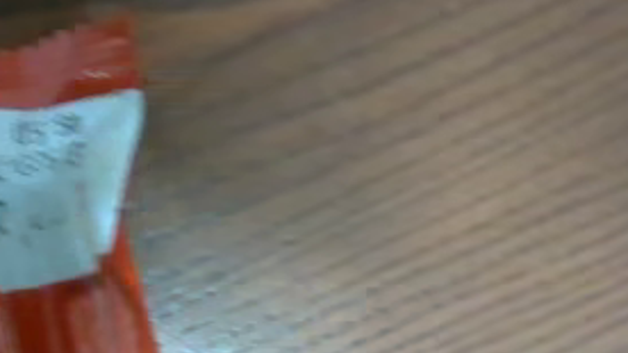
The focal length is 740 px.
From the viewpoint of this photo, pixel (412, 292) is 13.7 cm away.
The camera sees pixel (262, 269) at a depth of 12.6 cm.
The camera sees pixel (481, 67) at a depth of 13.6 cm.
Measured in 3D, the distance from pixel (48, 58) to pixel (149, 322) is 4.4 cm.
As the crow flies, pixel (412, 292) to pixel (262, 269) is 2.9 cm.
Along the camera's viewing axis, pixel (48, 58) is 10.3 cm out.
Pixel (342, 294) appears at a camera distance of 13.2 cm.
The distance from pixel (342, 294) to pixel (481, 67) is 4.5 cm.
